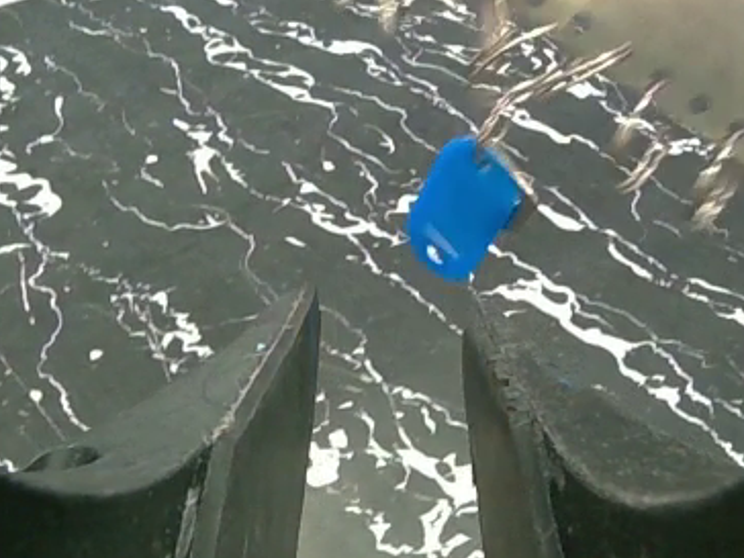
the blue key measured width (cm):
1.8
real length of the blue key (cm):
2.6
